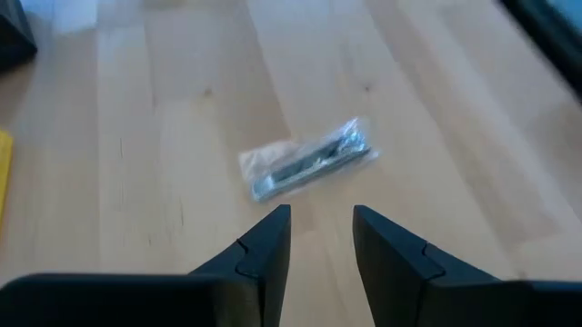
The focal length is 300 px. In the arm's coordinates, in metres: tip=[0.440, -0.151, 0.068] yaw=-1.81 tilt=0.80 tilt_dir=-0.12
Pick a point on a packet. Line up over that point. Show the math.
Packet: pixel (309, 163)
Spot straight below the gripper: (325, 249)
Gap right in the image ≈ -0.008 m
Gap up in the image ≈ 0.051 m
Image right, in the arm's axes = (cos(yaw), sin(yaw)) = (cos(-1.81), sin(-1.81)) = (-0.237, -0.972)
Image up, in the arm's axes = (-sin(yaw), cos(yaw)) = (0.972, -0.237)
Move = gap right × image right + gap up × image up = -0.008 × (-0.237, -0.972) + 0.051 × (0.972, -0.237) = (0.051, -0.004) m
Target = tip + move = (0.440, -0.151) + (0.051, -0.004) = (0.491, -0.155) m
Distance to move = √(0.051² + (-0.004)²) = 0.051 m
Lined up to begin with (within 0.02 m)? 0.051 ≥ 0.02, so no
